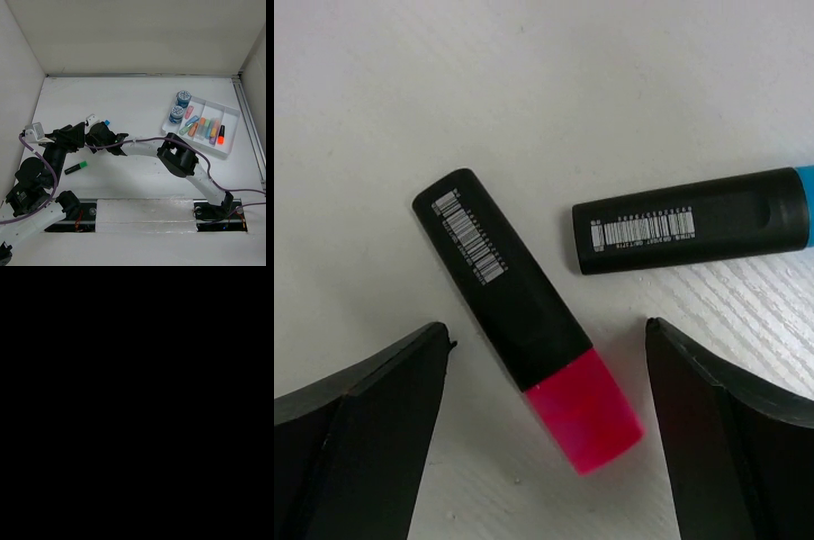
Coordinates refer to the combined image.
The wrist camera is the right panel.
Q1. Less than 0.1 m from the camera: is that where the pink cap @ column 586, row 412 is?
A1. nope

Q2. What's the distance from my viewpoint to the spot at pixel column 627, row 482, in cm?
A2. Its depth is about 14.1 cm.

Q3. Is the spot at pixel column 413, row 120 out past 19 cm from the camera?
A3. nope

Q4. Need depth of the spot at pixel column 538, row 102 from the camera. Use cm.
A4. Looks like 15.2 cm.

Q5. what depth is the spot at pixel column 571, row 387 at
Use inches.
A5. Roughly 5.3 in from the viewpoint.

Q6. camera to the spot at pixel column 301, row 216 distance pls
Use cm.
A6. The spot at pixel column 301, row 216 sits about 15.6 cm away.

